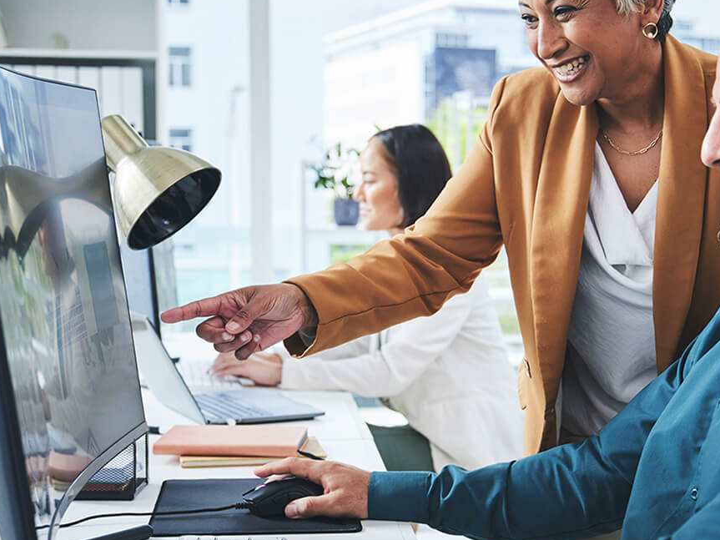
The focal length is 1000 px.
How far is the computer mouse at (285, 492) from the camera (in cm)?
133.1
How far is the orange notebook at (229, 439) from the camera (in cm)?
169.2
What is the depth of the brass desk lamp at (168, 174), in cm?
134.2
